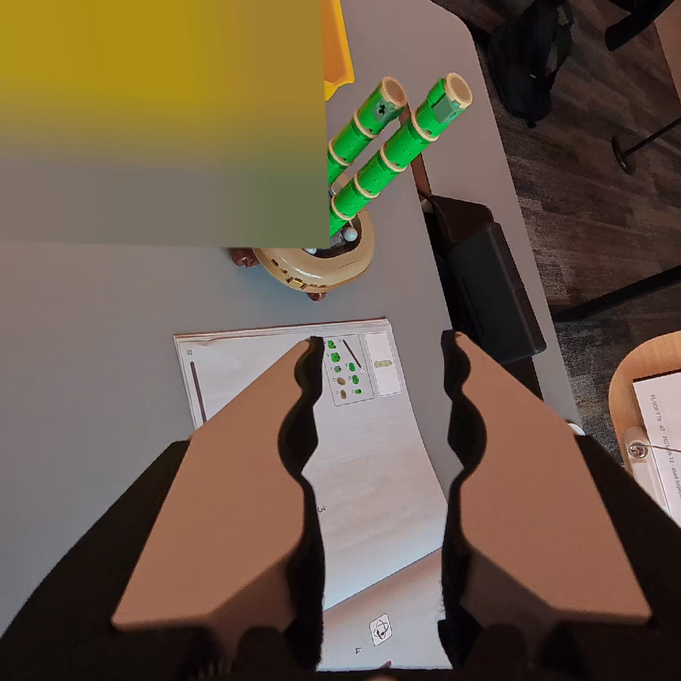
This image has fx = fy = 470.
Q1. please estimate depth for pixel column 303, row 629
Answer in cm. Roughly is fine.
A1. 28 centimeters.

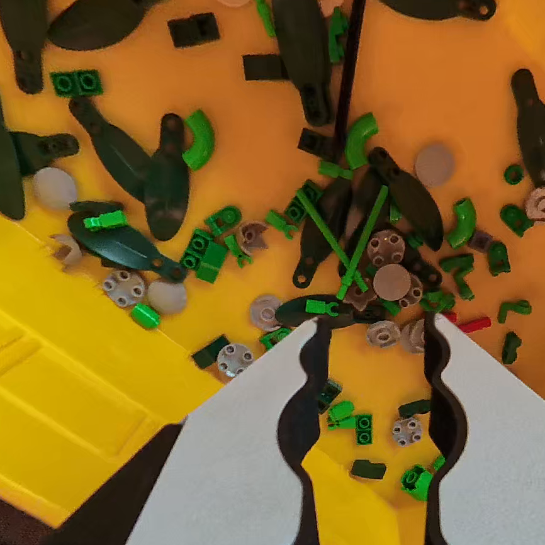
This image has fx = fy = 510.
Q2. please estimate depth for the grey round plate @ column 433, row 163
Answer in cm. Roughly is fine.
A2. 20 centimeters.

